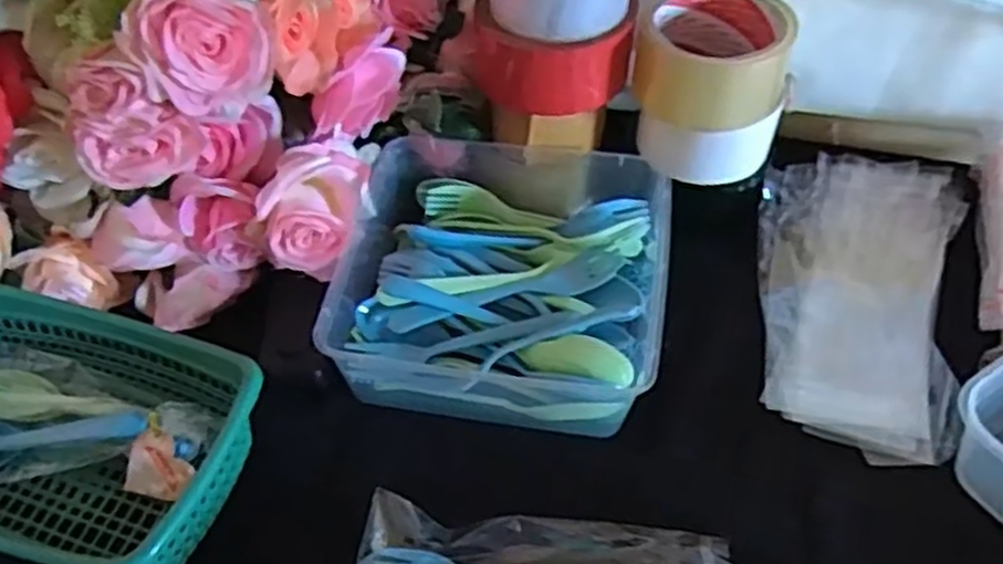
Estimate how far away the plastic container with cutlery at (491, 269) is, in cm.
55.7
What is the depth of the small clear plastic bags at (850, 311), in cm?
54.4
